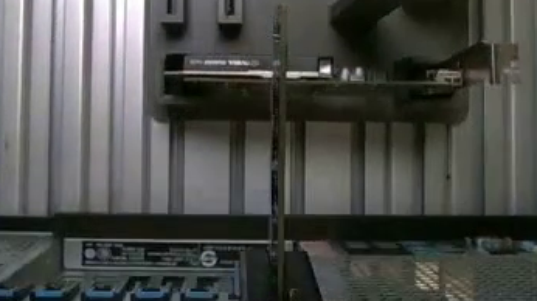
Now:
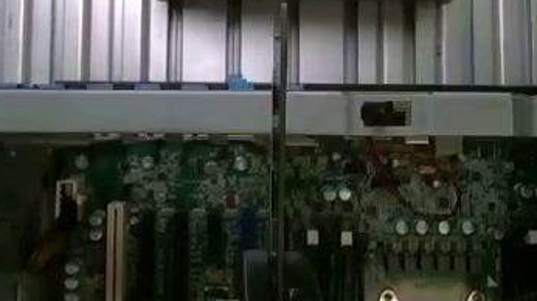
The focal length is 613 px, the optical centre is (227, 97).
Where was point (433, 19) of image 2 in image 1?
[443, 141]
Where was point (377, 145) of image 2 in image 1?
hidden
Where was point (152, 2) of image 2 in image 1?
[153, 123]
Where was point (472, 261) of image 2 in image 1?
out of view
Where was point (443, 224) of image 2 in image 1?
out of view
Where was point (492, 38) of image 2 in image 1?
[504, 160]
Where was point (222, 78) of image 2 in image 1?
[225, 202]
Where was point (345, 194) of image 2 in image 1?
out of view
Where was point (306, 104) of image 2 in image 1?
out of view
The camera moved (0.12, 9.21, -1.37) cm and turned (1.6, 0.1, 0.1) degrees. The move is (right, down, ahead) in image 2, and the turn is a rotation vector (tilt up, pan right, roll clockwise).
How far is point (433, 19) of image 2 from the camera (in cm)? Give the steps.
Same point in image 1: (443, 141)
Lens distortion: small
Without the rotation = (443, 141) rotated by (-1.6, -0.1, -0.1) degrees = (442, 158)
Parallax in y = 158 - 19 = 139 px
Pixels from centre = 158 - 97 = 61 px
Depth = (focal length · move down - pixels from centre · move ahead) / parallax = (613 · 9.21 - 61 · (-1.37)) / 139 = (5645.73 - (-83.57)) / 139 = 5729.3 / 139 = 41.2 cm
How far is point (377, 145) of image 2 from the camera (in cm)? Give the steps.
Same point in image 1: hidden, so can't triangulate
Depth by eye ≈ 38.8 cm
